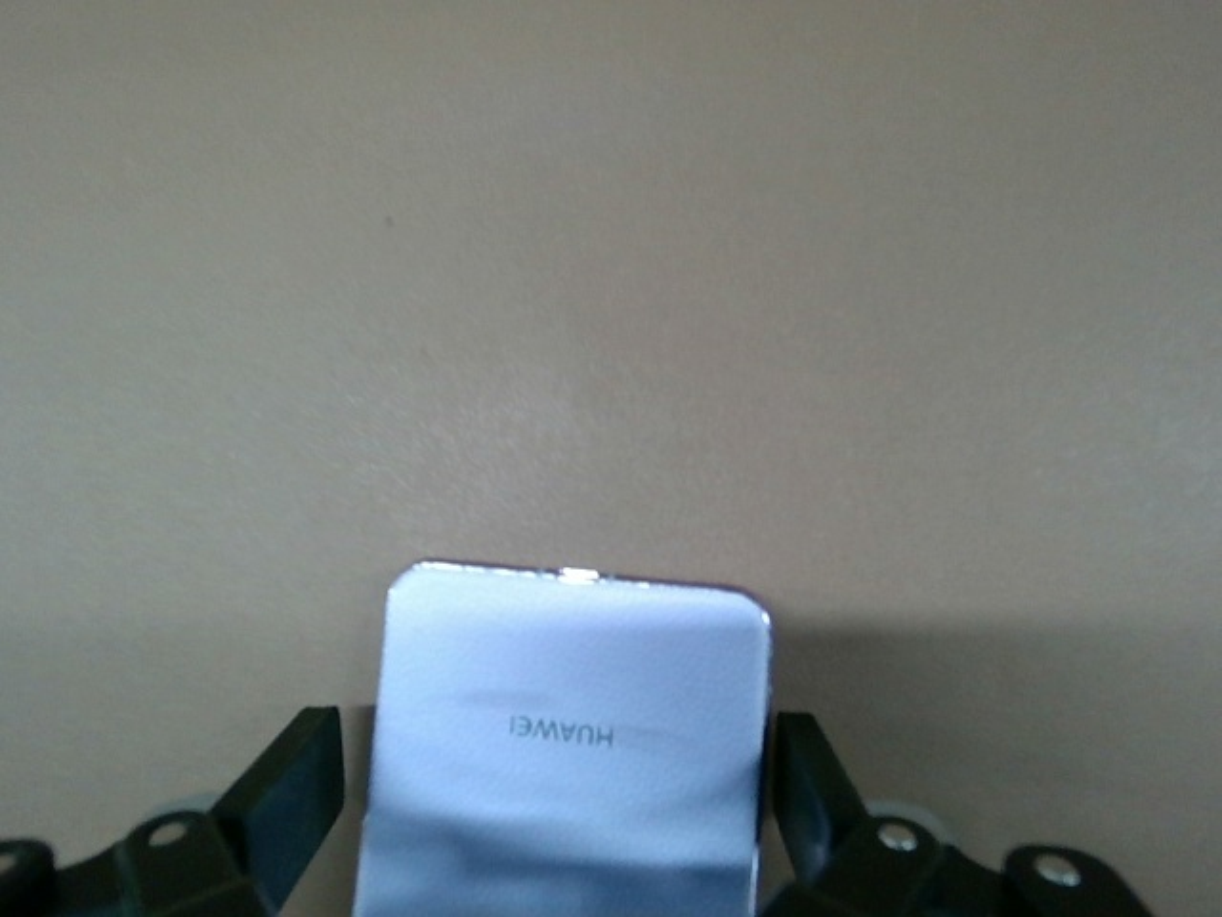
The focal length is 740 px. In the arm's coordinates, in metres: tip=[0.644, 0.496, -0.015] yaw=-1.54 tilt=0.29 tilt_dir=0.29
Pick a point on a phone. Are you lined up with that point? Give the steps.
Phone: at (569, 721)
Going straight down, the gripper lands at: (567, 730)
Error right in the image ≈ 0.004 m
Error up in the image ≈ 0.007 m
Image right, in the arm's axes = (cos(yaw), sin(yaw)) = (cos(-1.54), sin(-1.54)) = (0.031, -1.000)
Image up, in the arm's axes = (-sin(yaw), cos(yaw)) = (1.000, 0.031)
Move = error right * image right + error up * image up = 0.004 * (0.031, -1.000) + 0.007 * (1.000, 0.031) = (0.007, -0.004) m
New position = tip + move = (0.644, 0.496) + (0.007, -0.004) = (0.651, 0.492) m
Distance to move = sqrt(0.007^2 + (-0.004)^2) = 0.008 m
Lined up (within 0.02 m)? 0.008 < 0.02, so yes
